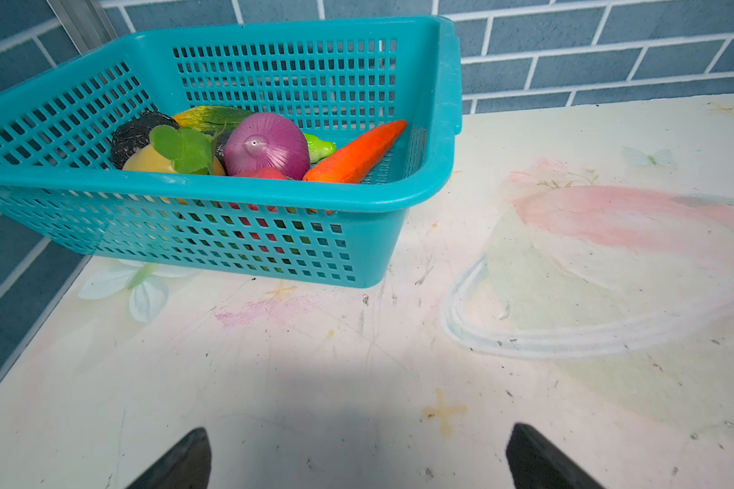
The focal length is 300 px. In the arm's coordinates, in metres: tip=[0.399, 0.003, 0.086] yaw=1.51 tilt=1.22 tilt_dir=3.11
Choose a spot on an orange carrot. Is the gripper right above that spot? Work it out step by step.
Orange carrot: at (354, 154)
Where the gripper would land: (365, 488)
Error right in the image ≈ -0.003 m
Error up in the image ≈ 0.232 m
Image right, in the arm's axes = (cos(yaw), sin(yaw)) = (cos(1.51), sin(1.51)) = (0.061, 0.998)
Image up, in the arm's axes = (-sin(yaw), cos(yaw)) = (-0.998, 0.061)
Move = error right * image right + error up * image up = -0.003 * (0.061, 0.998) + 0.232 * (-0.998, 0.061) = (-0.232, 0.011) m
Goal = tip + move = (0.399, 0.003) + (-0.232, 0.011) = (0.167, 0.014) m
Distance to move = sqrt((-0.232)^2 + 0.011^2) = 0.232 m
Lined up (within 0.02 m)? 0.232 >= 0.02, so no
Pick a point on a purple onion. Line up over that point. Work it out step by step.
Purple onion: at (267, 147)
Where the gripper would land: (365, 488)
Error right in the image ≈ -0.075 m
Error up in the image ≈ 0.214 m
Image right, in the arm's axes = (cos(yaw), sin(yaw)) = (cos(1.51), sin(1.51)) = (0.061, 0.998)
Image up, in the arm's axes = (-sin(yaw), cos(yaw)) = (-0.998, 0.061)
Move = error right * image right + error up * image up = -0.075 * (0.061, 0.998) + 0.214 * (-0.998, 0.061) = (-0.218, -0.062) m
Goal = tip + move = (0.399, 0.003) + (-0.218, -0.062) = (0.181, -0.059) m
Distance to move = sqrt((-0.218)^2 + (-0.062)^2) = 0.227 m
Lined up to begin with (within 0.02 m)? 0.227 >= 0.02, so no
